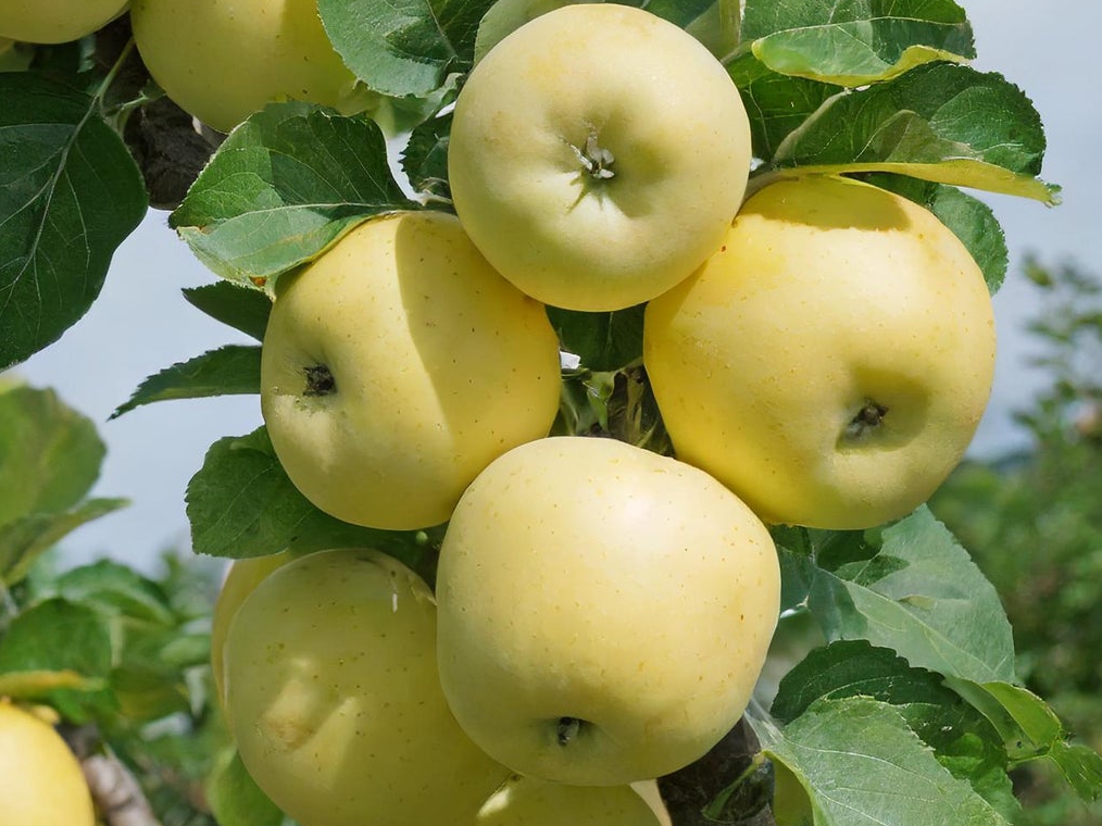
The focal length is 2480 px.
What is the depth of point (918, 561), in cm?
57.8
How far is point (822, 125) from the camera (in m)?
0.514
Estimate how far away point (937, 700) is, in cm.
53.9
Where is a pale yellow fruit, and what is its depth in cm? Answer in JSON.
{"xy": [826, 355], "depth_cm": 49.7}
